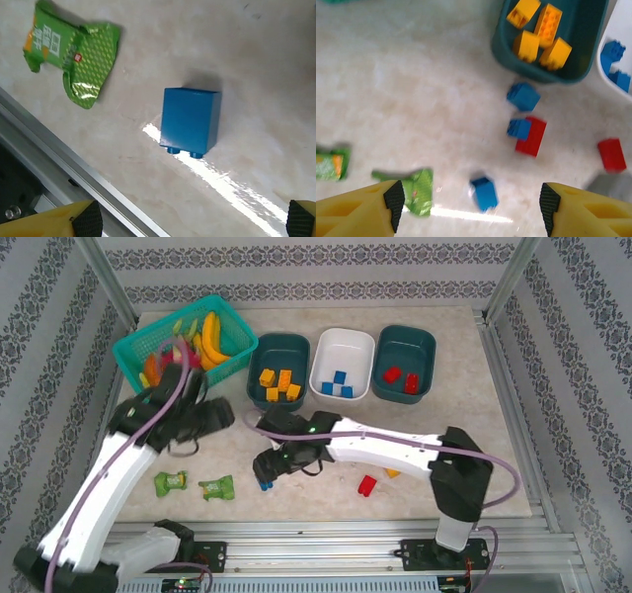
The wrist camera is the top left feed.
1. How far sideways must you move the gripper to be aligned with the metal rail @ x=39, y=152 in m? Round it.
left by 0.15
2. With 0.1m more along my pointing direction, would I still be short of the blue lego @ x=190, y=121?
no
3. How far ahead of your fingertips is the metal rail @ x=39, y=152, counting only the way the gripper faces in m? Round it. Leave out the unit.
0.14
